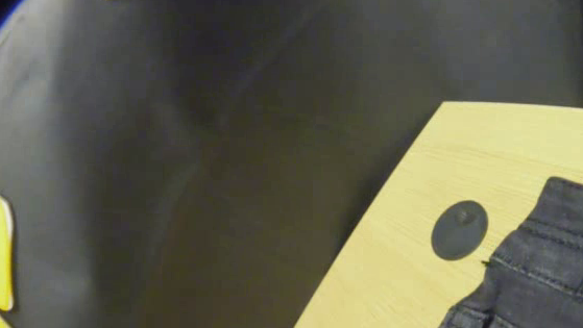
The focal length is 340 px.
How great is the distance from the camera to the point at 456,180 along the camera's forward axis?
0.283 metres

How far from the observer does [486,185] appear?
0.803 feet

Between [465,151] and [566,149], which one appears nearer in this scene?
[566,149]

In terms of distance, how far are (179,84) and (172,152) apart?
0.067 meters

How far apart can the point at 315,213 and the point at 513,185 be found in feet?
0.703

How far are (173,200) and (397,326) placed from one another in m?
0.239

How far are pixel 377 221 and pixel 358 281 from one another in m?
0.081

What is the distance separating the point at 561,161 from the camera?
19.0 cm

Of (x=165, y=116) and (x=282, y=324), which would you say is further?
(x=282, y=324)

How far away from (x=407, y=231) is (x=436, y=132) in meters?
0.145

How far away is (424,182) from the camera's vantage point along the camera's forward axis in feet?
1.064

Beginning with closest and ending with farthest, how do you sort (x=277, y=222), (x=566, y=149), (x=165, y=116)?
(x=566, y=149), (x=165, y=116), (x=277, y=222)

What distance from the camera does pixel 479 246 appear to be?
21.4cm

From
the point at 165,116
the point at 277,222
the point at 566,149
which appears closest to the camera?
the point at 566,149

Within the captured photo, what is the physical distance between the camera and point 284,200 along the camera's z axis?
0.353 m

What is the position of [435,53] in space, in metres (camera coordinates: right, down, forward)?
(0.161, -0.163, 0.372)

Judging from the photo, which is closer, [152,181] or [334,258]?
[152,181]

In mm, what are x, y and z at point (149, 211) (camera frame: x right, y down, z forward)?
(-138, 40, 296)

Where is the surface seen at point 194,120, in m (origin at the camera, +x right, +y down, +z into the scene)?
(-0.092, -0.048, 0.301)

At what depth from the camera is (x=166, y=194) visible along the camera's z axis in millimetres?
301

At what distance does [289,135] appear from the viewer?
34.4 cm

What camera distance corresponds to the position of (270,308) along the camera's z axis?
0.368 m

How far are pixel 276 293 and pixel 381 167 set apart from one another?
0.209 m
